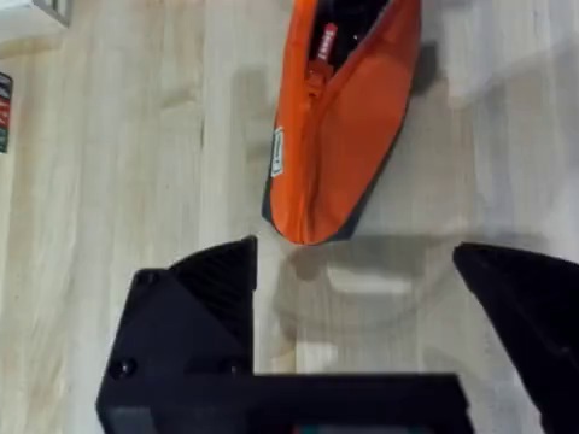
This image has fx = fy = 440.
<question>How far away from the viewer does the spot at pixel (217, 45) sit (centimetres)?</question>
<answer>~41.5 cm</answer>
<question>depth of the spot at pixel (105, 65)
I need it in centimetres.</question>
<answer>~44.8 cm</answer>
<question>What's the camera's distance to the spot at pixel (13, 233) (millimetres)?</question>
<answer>~447 mm</answer>
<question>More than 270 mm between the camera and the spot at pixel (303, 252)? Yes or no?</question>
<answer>yes</answer>
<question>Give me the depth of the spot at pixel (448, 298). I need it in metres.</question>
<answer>~0.330 m</answer>
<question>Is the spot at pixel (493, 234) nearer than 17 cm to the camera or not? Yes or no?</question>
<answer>no</answer>
